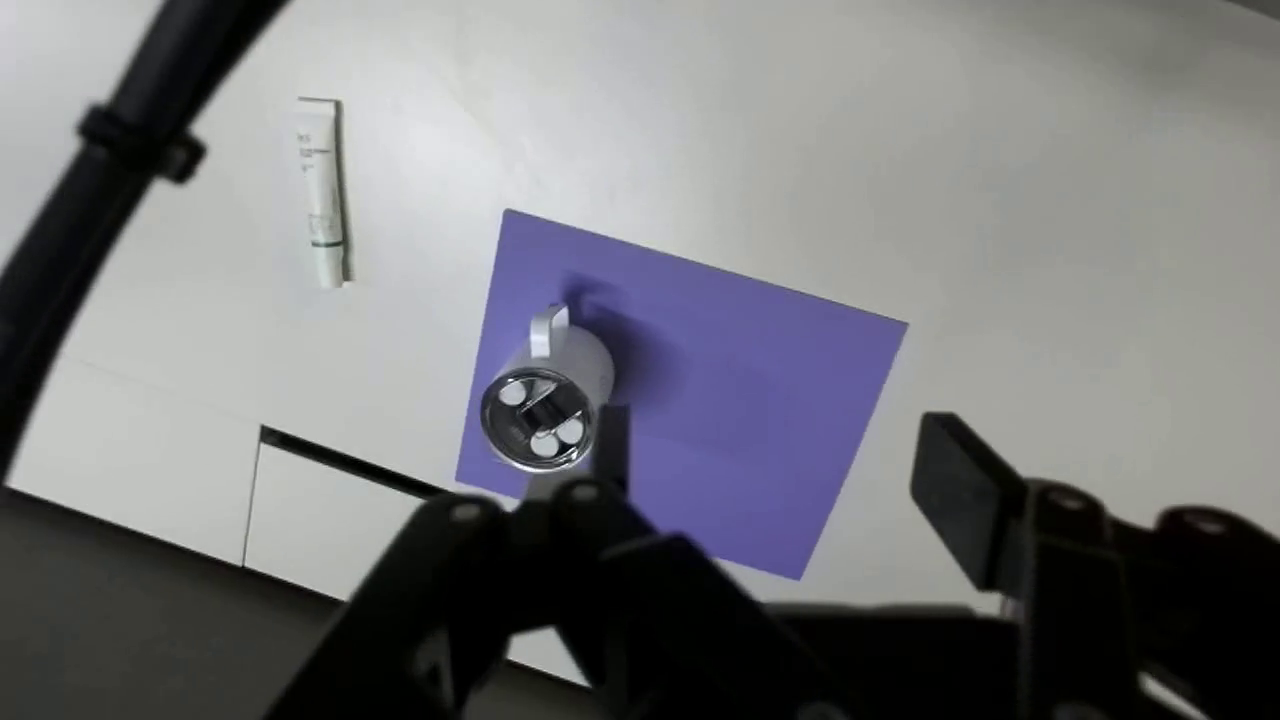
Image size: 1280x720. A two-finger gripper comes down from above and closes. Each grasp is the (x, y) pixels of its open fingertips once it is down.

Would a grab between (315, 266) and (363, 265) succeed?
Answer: No

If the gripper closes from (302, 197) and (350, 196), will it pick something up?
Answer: Yes

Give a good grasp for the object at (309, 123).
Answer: [[302, 201], [352, 201]]

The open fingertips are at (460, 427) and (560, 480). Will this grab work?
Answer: No

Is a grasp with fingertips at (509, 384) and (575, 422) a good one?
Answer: No

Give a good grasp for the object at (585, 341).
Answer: [[499, 355], [600, 420]]

